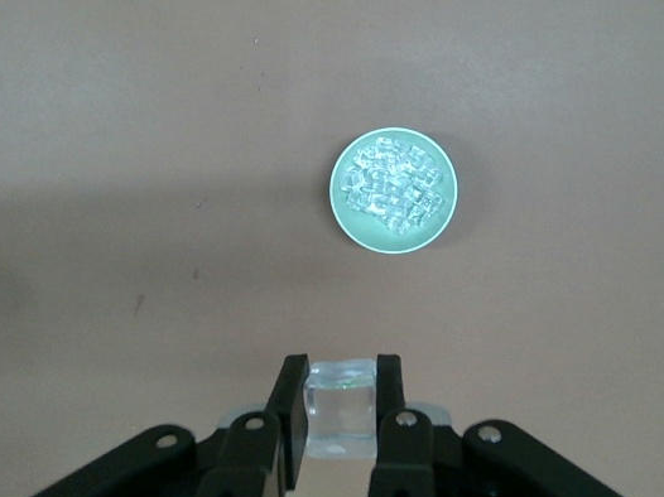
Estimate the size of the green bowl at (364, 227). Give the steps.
True span ≈ 13.6 cm
Edges: (330, 190), (457, 190)
Span in pixels = 457 - 330 = 127 px
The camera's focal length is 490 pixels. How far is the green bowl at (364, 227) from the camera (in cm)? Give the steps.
Distance from the camera = focal length × true span / span in pixels = 490 × 13.6 / 127 = 52.5 cm
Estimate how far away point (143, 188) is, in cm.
57.3
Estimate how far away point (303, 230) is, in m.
0.577
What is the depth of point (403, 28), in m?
0.537
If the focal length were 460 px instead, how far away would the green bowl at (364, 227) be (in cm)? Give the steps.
Distance from the camera = focal length × true span / span in pixels = 460 × 13.6 / 127 = 49.3 cm
